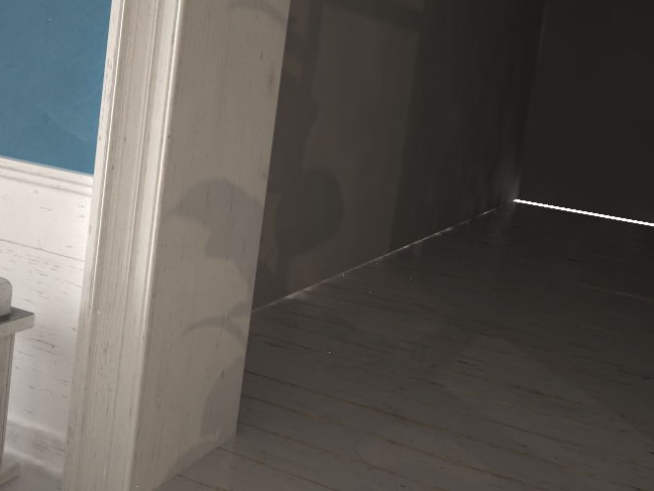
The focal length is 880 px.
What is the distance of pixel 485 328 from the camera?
3.24 meters

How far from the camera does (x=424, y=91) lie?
4.38 m

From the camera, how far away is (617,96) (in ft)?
22.7

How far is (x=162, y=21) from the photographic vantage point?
1.50 meters

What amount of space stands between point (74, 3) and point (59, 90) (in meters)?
0.17

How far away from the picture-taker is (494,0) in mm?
5371

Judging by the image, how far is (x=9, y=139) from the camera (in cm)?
170

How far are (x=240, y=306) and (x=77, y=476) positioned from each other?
0.48 meters

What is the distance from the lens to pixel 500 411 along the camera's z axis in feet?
8.03

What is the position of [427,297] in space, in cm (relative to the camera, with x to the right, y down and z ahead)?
(40, 20, 358)

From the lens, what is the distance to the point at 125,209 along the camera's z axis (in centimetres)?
157

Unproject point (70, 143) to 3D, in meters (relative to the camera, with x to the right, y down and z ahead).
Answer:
(-0.49, -0.19, 1.64)

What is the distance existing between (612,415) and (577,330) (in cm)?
88

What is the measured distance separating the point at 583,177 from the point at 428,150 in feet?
9.43

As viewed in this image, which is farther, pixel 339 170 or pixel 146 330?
pixel 339 170

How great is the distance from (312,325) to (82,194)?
4.70 ft

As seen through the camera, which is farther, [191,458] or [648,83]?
[648,83]

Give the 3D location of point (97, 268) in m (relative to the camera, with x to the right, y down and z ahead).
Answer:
(-0.42, 0.04, 1.59)

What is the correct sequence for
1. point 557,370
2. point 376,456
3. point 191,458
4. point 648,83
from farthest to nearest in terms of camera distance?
1. point 648,83
2. point 557,370
3. point 376,456
4. point 191,458

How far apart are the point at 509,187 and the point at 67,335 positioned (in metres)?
5.62

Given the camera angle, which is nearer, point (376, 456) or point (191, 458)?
point (191, 458)

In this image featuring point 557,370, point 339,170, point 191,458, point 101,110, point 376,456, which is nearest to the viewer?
point 101,110

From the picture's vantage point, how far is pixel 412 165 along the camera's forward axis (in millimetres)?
4438
